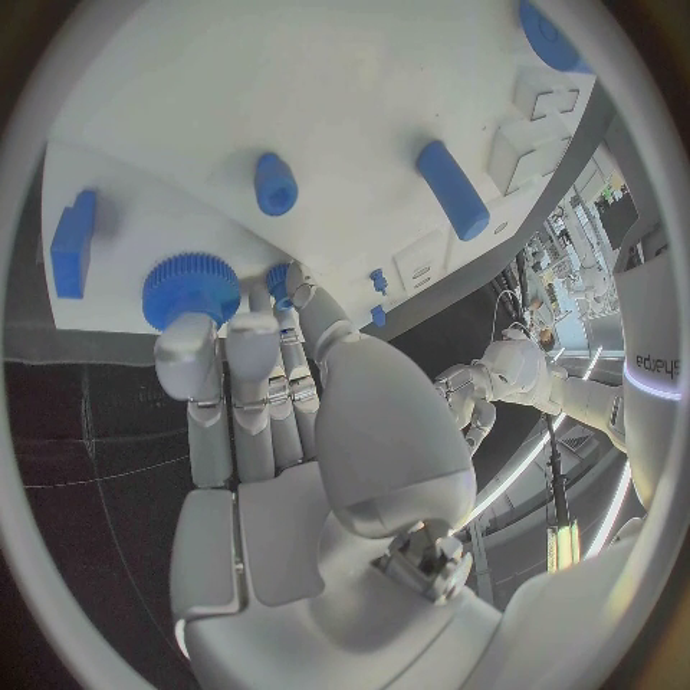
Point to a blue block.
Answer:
(72,242)

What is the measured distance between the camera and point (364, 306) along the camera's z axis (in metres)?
0.266

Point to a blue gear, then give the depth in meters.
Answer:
[190,288], 0.082 meters

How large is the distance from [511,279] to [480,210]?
914 mm

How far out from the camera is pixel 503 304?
63.0 cm

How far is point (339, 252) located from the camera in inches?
4.62

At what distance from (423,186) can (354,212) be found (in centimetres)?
4.1

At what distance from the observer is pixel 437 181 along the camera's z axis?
0.065 meters

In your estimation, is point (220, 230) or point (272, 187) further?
point (220, 230)

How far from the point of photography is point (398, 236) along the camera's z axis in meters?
0.147

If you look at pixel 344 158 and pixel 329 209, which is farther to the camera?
pixel 329 209

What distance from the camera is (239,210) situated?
2.43 inches

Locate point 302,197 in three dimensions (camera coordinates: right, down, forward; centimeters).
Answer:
(-1.5, -4.8, 7.0)

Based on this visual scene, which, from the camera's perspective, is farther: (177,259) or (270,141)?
(177,259)

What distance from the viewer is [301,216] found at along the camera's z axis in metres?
0.079

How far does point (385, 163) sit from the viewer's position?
0.068 metres

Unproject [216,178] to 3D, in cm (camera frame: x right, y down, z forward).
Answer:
(-4.0, -4.3, 4.7)

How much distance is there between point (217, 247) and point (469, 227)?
0.382ft

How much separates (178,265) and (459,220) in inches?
5.06
